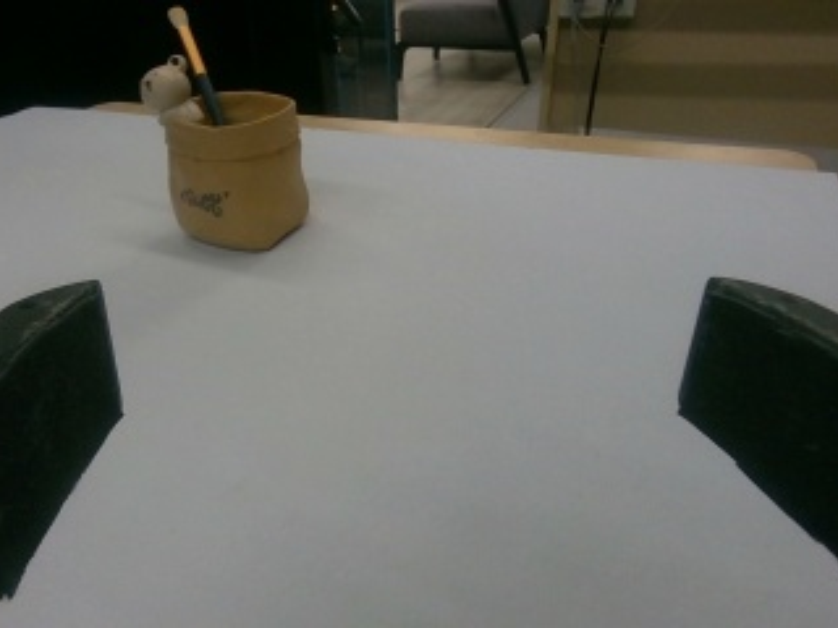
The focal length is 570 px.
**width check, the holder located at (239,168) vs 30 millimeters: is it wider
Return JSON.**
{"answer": true}

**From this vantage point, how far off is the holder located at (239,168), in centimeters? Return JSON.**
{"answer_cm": 31.4}

